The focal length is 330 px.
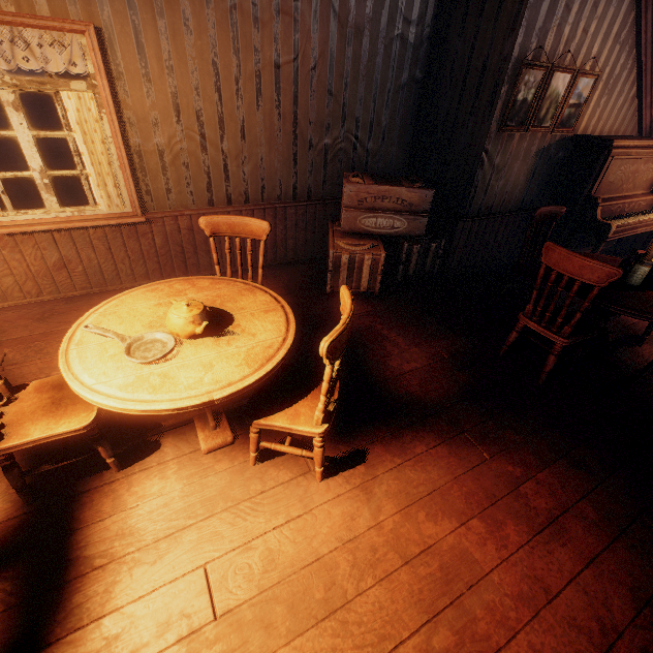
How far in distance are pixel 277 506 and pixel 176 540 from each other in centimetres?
58

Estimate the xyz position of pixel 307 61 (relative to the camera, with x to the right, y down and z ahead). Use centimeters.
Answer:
(-21, -298, 371)

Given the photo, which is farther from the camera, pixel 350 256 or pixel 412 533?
pixel 350 256

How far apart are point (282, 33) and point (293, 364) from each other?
3457 mm

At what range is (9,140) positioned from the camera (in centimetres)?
699

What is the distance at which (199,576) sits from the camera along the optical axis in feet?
5.74

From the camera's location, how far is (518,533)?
2021 mm

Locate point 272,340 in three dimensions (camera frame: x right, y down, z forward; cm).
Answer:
(-34, 9, 210)

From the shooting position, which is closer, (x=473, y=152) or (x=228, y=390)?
(x=228, y=390)

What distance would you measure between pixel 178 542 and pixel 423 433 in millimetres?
1783

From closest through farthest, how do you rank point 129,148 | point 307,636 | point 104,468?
point 307,636 < point 104,468 < point 129,148

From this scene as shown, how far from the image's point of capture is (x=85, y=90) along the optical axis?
300 cm

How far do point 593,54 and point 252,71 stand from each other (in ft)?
13.3

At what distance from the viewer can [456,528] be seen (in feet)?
6.64

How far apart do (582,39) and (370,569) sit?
567 centimetres

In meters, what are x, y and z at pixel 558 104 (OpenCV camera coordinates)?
(2.87, -2.74, 4.08)

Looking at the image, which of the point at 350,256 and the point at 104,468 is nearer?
the point at 104,468

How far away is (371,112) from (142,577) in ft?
16.9

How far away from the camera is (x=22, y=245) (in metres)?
3.36

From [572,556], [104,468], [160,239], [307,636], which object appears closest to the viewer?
[307,636]

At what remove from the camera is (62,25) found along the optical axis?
268 centimetres

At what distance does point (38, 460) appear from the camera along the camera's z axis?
2.21 m

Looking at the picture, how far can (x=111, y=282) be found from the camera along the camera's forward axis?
394 cm
